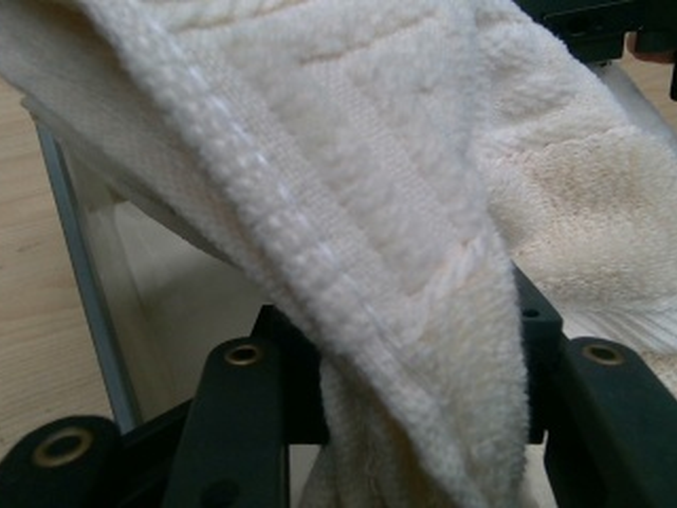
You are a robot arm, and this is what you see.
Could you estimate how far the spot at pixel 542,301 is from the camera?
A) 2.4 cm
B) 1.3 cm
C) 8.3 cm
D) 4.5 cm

C

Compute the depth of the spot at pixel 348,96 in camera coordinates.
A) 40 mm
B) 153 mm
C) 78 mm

C

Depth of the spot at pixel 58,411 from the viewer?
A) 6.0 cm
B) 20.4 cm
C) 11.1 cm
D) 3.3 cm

B

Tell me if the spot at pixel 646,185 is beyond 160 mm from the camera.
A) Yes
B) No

B

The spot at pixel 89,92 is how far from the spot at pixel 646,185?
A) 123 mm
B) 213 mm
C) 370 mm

A

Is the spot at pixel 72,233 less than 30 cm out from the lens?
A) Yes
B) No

A

